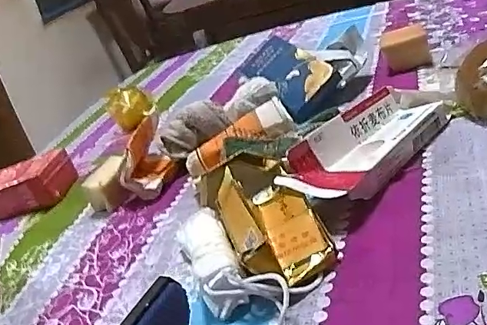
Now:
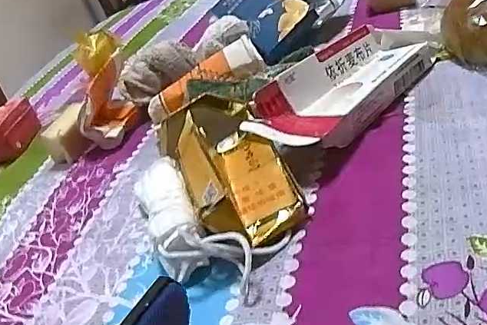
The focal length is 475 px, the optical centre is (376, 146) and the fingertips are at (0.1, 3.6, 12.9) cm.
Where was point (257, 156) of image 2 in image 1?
[291, 207]
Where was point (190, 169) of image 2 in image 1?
[230, 219]
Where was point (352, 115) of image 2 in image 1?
[376, 170]
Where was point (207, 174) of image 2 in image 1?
[247, 223]
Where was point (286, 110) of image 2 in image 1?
[315, 166]
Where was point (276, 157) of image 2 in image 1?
[308, 209]
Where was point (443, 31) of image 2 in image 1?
[457, 91]
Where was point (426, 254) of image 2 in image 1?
[442, 290]
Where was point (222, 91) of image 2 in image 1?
[256, 148]
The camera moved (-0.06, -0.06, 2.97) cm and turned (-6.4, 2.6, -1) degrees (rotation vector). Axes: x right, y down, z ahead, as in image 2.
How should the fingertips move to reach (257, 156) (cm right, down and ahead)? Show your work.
In image 1: (291, 207)
Lens distortion: small
Corrected for the turn = (291, 207) rotated by (6.4, -2.6, 1) degrees = (269, 152)
Disparity in x = 269 - 257 = 12 px
Pixels from centre = 269 - 376 = -107 px
Depth = (focal length * move right - pixels from centre * move ahead) / disparity = (475 * (-0.06) - (-107) * 2.97) / 12 = (-28.5 - (-317.79)) / 12 = 289.29 / 12 = 24.1 cm
Right of the camera = (x - centre x) * depth / focal length = (257 - 376) * 24.1 / 475 = -6.0 cm
Down from the camera = (y - centre y) * depth / focal length = (156 - 146) * 24.1 / 475 = 0.5 cm
Offset = (right, down, depth) - fingertips = (-6.0, 0.5, 24.1) - (0.1, 3.6, 12.9) = (-6.1, -3.1, 11.2) cm
If I closed now, would that point be between the fingertips? no
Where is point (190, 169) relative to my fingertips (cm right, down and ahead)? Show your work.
In image 1: (230, 219)
Lens distortion: too large to triangulate
Estimated depth: about 22.1 cm
Right of the camera: about -9.2 cm
Down from the camera: about 1.1 cm
Offset = (right, down, depth) - fingertips = (-9.2, 1.1, 22.1) - (0.1, 3.6, 12.9) = (-9.3, -2.5, 9.2) cm
If I closed now, would that point be between the fingertips? no
